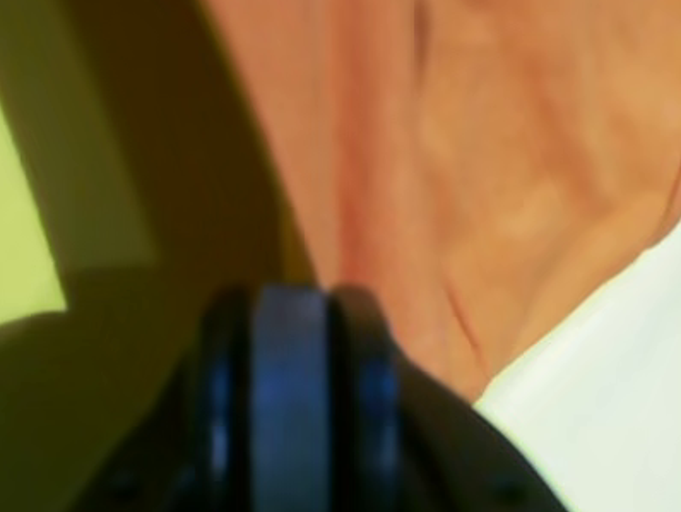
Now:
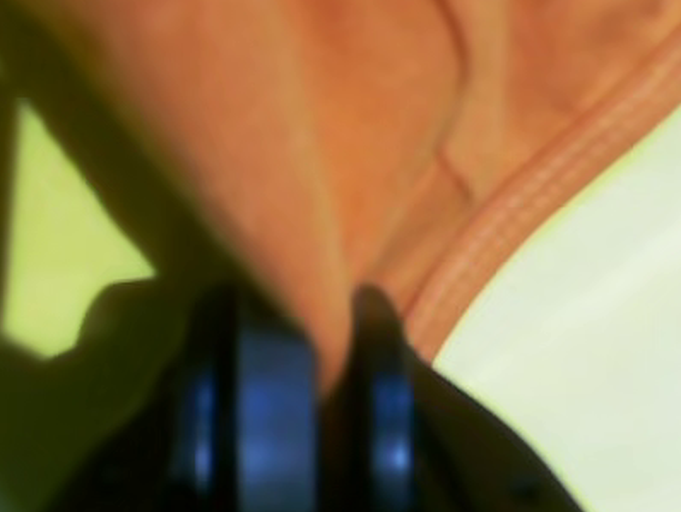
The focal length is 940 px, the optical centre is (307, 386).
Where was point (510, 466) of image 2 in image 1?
on the gripper
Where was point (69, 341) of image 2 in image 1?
out of view
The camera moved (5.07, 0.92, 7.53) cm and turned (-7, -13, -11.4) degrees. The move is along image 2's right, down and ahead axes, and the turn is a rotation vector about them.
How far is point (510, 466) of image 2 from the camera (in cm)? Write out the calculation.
In image 1: it moves with the camera, so can't triangulate
Depth by eye ≈ 8.8 cm
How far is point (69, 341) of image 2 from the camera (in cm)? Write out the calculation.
In image 1: out of view, so can't triangulate
Depth by eye ≈ 13.0 cm
